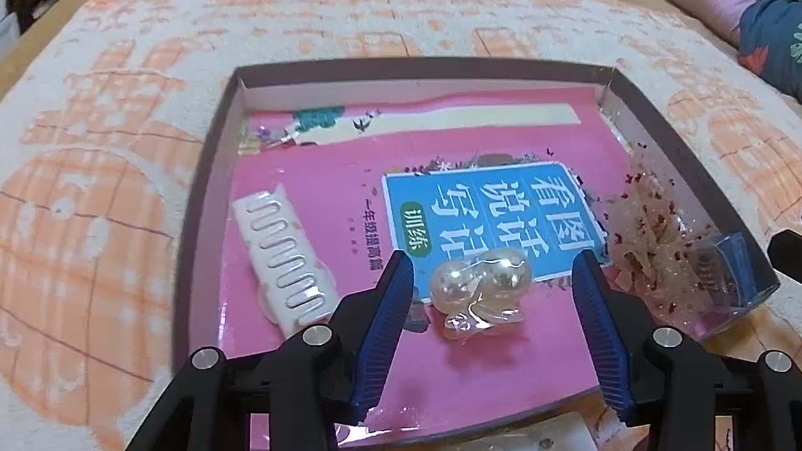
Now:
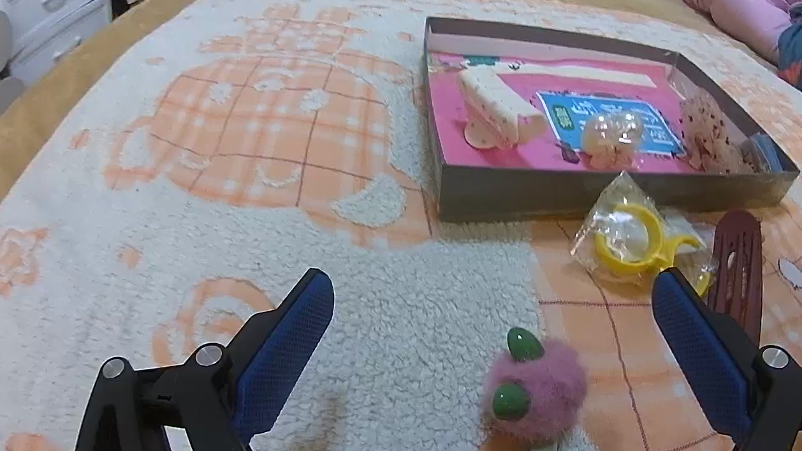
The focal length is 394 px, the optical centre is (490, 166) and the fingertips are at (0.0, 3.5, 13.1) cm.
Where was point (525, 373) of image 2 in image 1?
out of view
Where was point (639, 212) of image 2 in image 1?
out of view
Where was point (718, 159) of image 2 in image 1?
[660, 285]
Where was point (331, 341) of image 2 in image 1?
out of view
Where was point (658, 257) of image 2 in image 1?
out of view
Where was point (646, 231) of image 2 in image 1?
out of view
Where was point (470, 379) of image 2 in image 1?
out of view
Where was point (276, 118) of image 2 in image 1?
[62, 272]
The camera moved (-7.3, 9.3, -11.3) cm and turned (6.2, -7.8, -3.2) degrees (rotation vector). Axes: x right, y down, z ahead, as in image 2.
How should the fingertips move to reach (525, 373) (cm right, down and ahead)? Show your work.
In image 1: out of view, so can't triangulate
Depth ≈ 11.7 cm
Right of the camera ≈ 1.2 cm
Down from the camera ≈ 6.9 cm
From the fingertips = (right, down, depth) - fingertips = (1.2, 6.9, 11.7) - (0.0, 3.5, 13.1) = (1.2, 3.4, -1.4) cm
Between the fingers? no
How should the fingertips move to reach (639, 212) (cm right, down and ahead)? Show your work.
In image 1: out of view, so can't triangulate
Depth ≈ 19.2 cm
Right of the camera ≈ 7.7 cm
Down from the camera ≈ 2.4 cm
From the fingertips = (right, down, depth) - fingertips = (7.7, 2.4, 19.2) - (0.0, 3.5, 13.1) = (7.7, -1.1, 6.1) cm
Between the fingers? no
